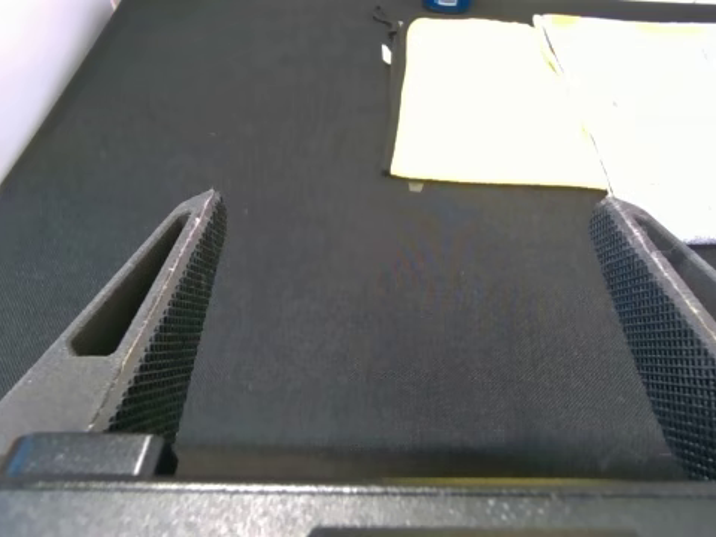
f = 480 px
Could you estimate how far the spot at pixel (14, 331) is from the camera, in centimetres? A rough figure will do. 33cm
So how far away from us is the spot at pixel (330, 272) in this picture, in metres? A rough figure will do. 0.37m
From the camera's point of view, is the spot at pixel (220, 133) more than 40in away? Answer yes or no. No
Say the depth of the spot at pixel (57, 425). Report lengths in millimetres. 70mm
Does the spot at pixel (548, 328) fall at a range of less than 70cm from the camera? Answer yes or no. Yes
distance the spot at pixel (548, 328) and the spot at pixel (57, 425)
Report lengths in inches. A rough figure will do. 13in
